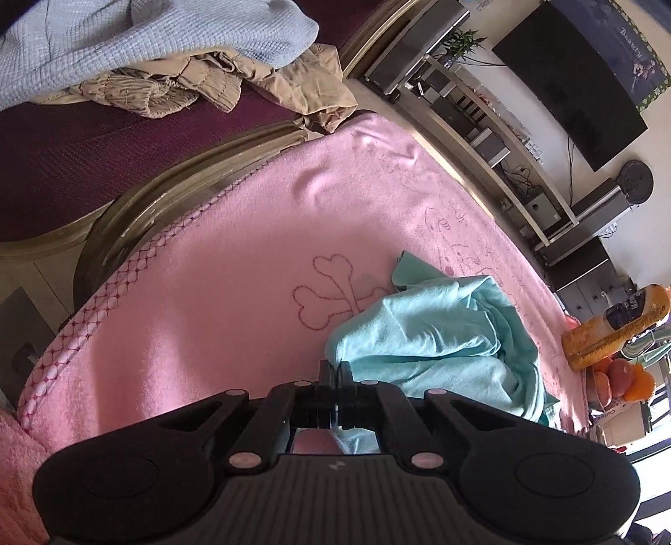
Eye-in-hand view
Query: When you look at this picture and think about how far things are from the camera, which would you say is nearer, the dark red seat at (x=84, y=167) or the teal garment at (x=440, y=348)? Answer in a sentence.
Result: Looking at the dark red seat at (x=84, y=167) and the teal garment at (x=440, y=348), what sits nearer the lens is the dark red seat.
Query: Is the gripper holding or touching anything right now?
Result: The gripper's tips appear to be at the teal cloth, pinching or touching its edge.
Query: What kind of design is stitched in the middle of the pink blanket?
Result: A flower-like outline with rounded petals
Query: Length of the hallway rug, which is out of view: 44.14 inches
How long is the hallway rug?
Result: The hallway rug is 44.14 inches long.
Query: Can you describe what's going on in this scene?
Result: A black gripper is reaching over a pink blanket with a teal cloth on it, in what looks like a living room. To the upper left, light blue and tan fabrics lie on a dark purple-red seat. In the background there is a large dark TV screen on the wall above a shelf unit, with a bowl of fruit off to the right.
